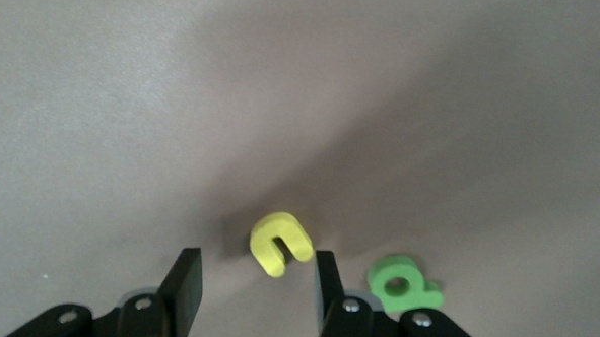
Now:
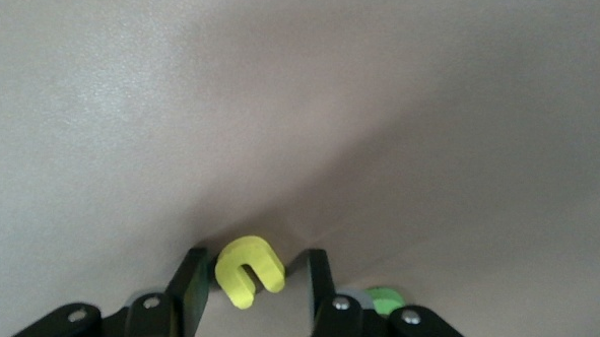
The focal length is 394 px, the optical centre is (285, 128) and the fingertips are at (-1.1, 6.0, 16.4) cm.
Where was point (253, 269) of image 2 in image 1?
[284, 242]
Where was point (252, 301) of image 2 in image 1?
[284, 270]
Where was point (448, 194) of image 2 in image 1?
[452, 166]
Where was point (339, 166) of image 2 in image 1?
[351, 144]
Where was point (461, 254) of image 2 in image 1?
[468, 220]
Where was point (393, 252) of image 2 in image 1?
[406, 221]
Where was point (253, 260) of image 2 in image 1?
[284, 233]
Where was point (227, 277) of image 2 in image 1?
[261, 249]
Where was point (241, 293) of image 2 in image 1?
[273, 264]
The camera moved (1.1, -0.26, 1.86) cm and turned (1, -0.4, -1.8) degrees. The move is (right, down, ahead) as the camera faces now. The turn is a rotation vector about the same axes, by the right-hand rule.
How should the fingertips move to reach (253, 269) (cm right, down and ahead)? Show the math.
In image 1: (284, 242)
Lens distortion: small
Without the rotation = (284, 242) rotated by (-1, 0.4, 1.8) degrees = (283, 249)
Shift in x = 283 − 253 = 30 px
Pixels from centre = 283 − 285 = -2 px
Depth = (focal length × move right − pixels from centre × move ahead) ÷ shift = (394 × 1.1 − (-2) × 1.86) ÷ 30 = (433.4 − (-3.72)) ÷ 30 = 437.12 ÷ 30 = 14.6 cm
Right of the camera = (x − centre x) × depth ÷ focal length = (253 − 285) × 14.6 ÷ 394 = -1.2 cm
Down from the camera = (y − centre y) × depth ÷ focal length = (269 − 128) × 14.6 ÷ 394 = 5.2 cm
From the fingertips = (right, down, depth) − fingertips = (-1.2, 5.2, 14.6) − (-1.1, 6.0, 16.4) = (-0.1, -0.8, -1.8) cm
Is that point where the fingertips would close? yes
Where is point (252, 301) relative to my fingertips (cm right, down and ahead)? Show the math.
In image 1: (284, 270)
Lens distortion: small
Without the rotation = (284, 270) rotated by (-1, 0.4, 1.8) degrees = (282, 278)
Shift in x = 282 − 252 = 30 px
Pixels from centre = 282 − 285 = -3 px
Depth = (focal length × move right − pixels from centre × move ahead) ÷ shift = (394 × 1.1 − (-3) × 1.86) ÷ 30 = (433.4 − (-5.58)) ÷ 30 = 438.98 ÷ 30 = 14.6 cm
Right of the camera = (x − centre x) × depth ÷ focal length = (252 − 285) × 14.6 ÷ 394 = -1.2 cm
Down from the camera = (y − centre y) × depth ÷ focal length = (301 − 128) × 14.6 ÷ 394 = 6.4 cm
From the fingertips = (right, down, depth) − fingertips = (-1.2, 6.4, 14.6) − (-1.1, 6.0, 16.4) = (-0.1, 0.4, -1.8) cm
Is that point where the fingertips would close? yes
